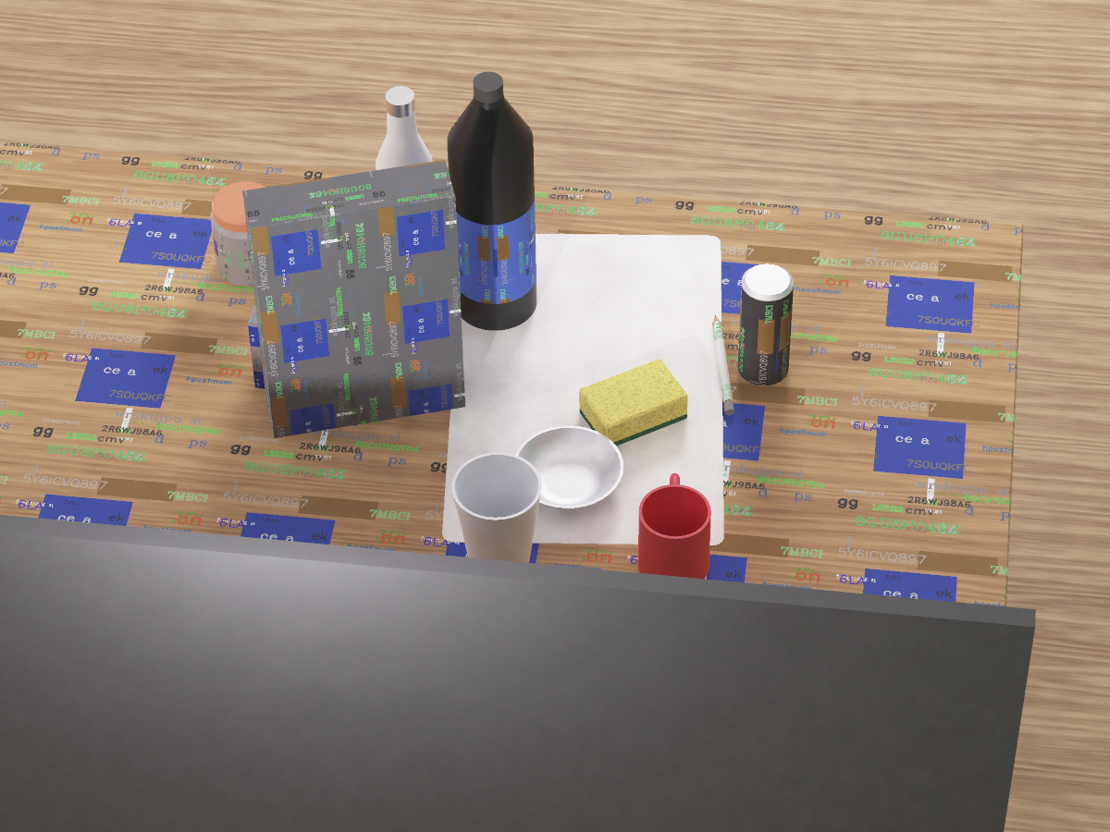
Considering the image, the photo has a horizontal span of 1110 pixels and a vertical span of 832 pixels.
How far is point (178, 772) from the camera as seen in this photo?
313.8 cm

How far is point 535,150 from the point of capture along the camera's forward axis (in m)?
4.582

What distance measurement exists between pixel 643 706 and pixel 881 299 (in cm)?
67.2

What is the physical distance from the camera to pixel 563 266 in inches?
137.09

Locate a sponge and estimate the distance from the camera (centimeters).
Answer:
[634,402], 329.7 centimeters

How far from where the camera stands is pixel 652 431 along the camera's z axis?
130.46 inches

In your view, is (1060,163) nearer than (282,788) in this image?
No

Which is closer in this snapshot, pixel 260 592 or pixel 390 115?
pixel 260 592

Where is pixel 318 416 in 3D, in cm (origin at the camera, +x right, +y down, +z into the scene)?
(-24.2, 0.0, 330.5)

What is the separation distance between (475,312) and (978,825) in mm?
784

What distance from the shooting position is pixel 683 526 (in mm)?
3199

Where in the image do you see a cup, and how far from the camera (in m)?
(498, 506), 3.198 m

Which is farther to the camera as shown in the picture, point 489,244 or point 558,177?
point 558,177

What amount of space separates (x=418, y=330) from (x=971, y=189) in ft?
4.855

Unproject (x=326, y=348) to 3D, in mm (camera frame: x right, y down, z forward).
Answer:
(-229, -67, 3237)

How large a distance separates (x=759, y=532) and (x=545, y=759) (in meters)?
0.346

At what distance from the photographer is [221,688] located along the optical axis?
3029 millimetres

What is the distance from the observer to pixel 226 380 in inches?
132.81

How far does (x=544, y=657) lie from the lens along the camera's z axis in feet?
9.620
